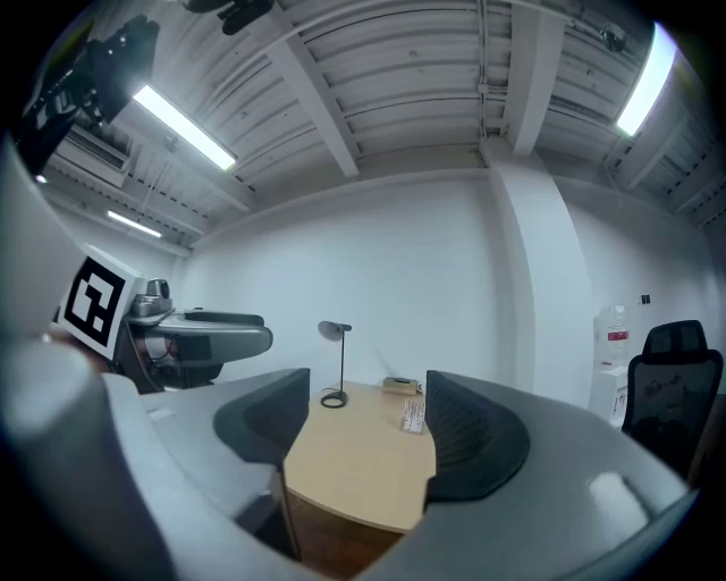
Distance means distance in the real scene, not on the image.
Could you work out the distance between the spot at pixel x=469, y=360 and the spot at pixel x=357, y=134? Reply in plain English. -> That's roughly 2.13 m.
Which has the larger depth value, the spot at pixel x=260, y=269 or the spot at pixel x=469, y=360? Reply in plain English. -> The spot at pixel x=260, y=269 is deeper.
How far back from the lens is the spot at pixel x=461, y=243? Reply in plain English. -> Roughly 1.20 m.
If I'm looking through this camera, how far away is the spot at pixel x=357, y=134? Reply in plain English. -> About 1.31 m from the camera.
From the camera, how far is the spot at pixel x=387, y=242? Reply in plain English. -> The depth is 1.40 m.
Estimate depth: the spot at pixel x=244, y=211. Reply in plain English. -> Its depth is about 2.17 m.
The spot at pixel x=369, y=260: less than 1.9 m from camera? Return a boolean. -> True
